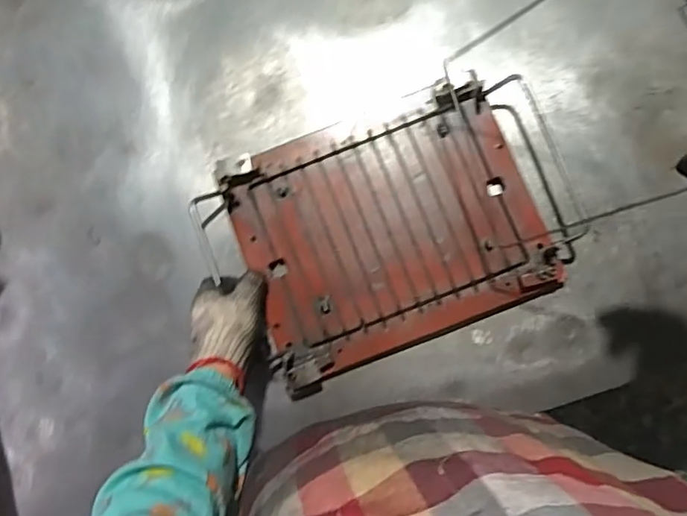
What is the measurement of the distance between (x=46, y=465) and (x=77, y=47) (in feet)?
1.552

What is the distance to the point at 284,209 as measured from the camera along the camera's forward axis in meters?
0.592

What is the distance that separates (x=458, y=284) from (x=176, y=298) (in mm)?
304

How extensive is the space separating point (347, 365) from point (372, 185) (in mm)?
190

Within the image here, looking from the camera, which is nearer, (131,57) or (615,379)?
(615,379)

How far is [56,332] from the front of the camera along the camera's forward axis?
608 mm

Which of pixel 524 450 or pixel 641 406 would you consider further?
pixel 641 406

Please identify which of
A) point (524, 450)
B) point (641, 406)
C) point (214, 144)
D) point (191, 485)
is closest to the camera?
point (524, 450)

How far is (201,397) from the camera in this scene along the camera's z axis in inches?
17.30

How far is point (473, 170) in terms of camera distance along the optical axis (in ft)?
1.929

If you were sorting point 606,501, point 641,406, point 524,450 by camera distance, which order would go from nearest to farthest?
1. point 606,501
2. point 524,450
3. point 641,406

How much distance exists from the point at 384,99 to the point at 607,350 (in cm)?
35.8

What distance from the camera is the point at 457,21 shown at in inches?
24.40

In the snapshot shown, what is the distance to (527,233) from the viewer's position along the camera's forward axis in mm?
573

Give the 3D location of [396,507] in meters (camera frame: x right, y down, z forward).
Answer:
(0.026, 0.123, 0.273)

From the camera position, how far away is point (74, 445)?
598 mm

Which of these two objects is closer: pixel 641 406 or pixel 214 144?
pixel 214 144

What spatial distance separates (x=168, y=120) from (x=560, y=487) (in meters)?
0.550

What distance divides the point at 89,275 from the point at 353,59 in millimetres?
381

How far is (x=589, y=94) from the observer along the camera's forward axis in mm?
605

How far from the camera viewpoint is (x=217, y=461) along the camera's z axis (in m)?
0.417

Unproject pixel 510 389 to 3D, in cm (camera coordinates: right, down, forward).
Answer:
(17.4, 13.7, 57.6)

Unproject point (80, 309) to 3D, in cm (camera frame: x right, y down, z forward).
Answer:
(-28.9, 5.6, 60.9)
